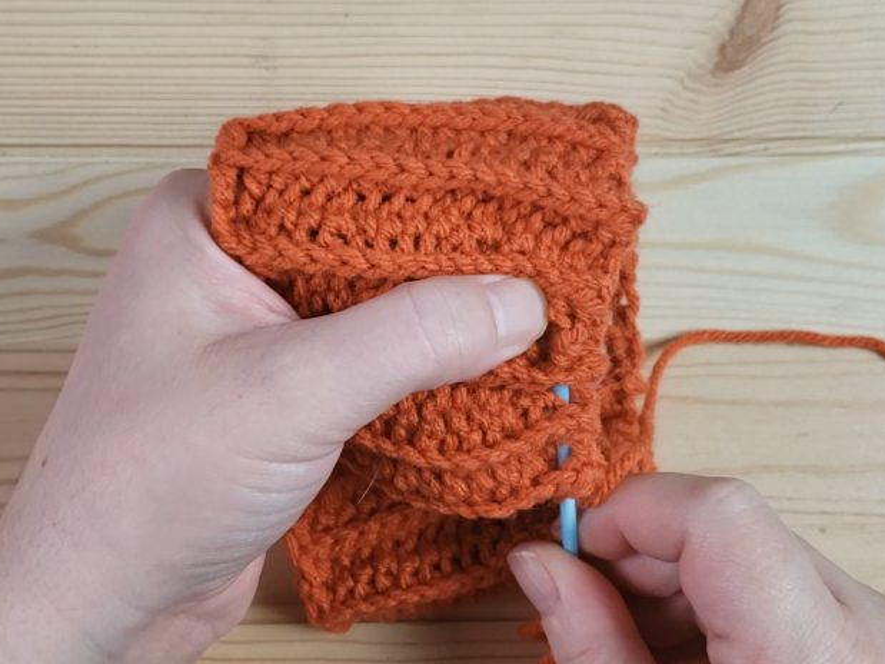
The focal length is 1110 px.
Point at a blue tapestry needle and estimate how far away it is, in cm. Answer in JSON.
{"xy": [568, 503], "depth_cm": 25.3}
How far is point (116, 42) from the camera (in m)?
0.308
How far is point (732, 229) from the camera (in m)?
0.297
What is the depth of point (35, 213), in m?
0.298
